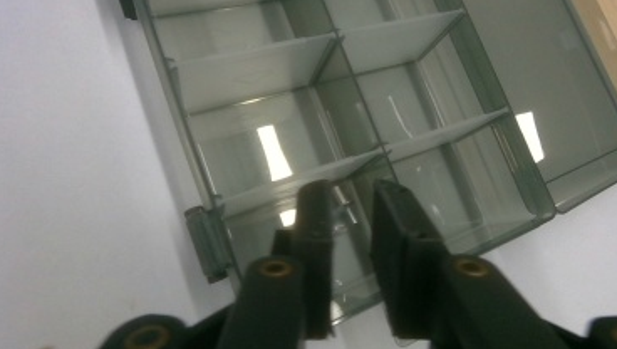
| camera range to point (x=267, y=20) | 18.0 centimetres. |
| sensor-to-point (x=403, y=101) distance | 18.9 centimetres. |
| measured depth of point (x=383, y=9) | 20.0 centimetres. |
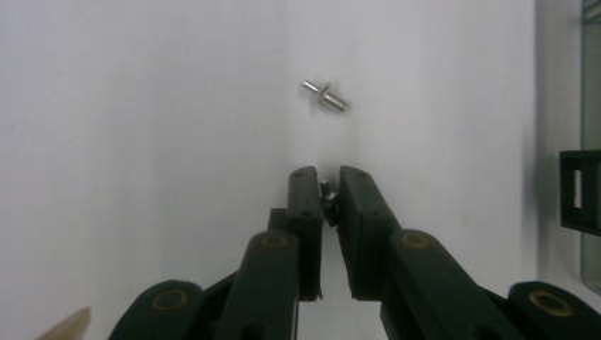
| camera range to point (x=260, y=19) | 10.9 centimetres. |
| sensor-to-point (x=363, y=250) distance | 6.7 centimetres. |
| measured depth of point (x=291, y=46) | 11.0 centimetres. |
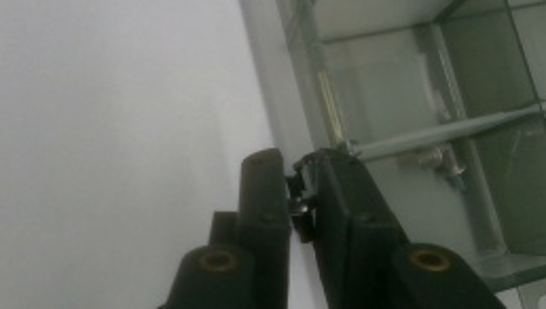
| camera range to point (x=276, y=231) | 6.8 centimetres. |
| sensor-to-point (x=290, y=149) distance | 17.2 centimetres. |
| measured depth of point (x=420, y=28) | 18.5 centimetres. |
